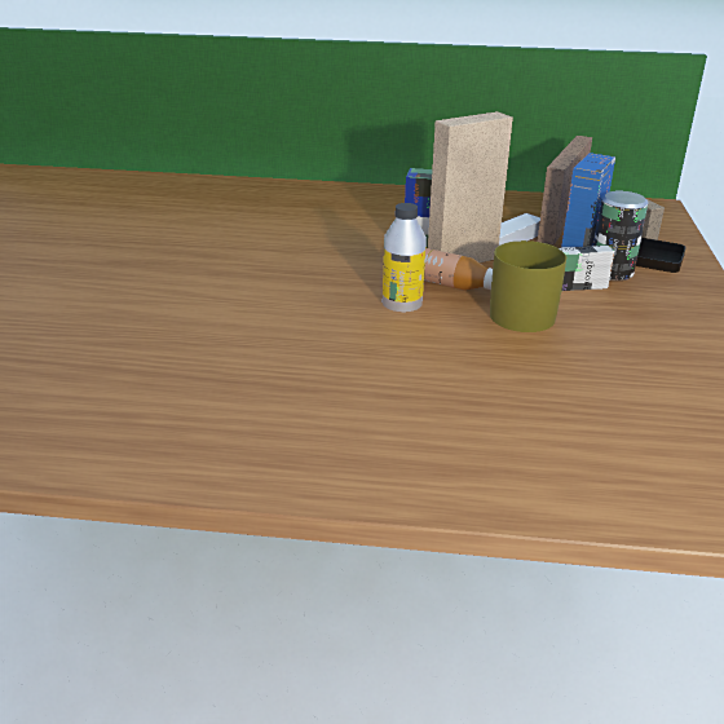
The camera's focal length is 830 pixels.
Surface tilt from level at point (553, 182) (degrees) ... 90 deg
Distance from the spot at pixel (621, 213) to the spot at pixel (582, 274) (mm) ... 102 mm
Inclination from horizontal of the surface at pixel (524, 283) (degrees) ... 90 deg
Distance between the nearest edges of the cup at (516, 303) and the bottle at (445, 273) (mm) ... 18 mm
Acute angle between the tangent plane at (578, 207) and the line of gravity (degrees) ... 0 deg
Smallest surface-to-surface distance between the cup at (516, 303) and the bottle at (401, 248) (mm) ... 94 mm
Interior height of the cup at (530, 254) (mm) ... 91 mm
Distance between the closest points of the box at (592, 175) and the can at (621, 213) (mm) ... 7 mm
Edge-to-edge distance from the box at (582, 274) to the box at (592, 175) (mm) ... 51 mm
